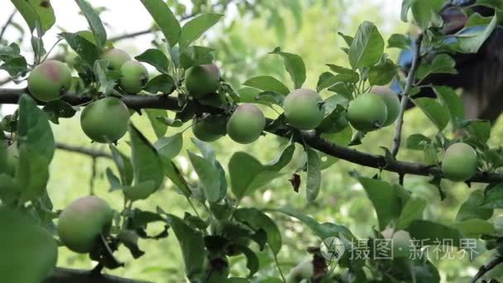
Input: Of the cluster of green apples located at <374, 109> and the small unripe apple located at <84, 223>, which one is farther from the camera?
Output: the cluster of green apples
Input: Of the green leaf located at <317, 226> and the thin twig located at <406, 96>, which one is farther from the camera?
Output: the thin twig
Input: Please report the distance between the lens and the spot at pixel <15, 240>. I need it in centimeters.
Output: 48.3 cm
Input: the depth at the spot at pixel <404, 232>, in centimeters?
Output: 70.4 cm
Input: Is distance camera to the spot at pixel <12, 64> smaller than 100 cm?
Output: yes
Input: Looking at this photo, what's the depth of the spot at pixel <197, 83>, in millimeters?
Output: 773 mm
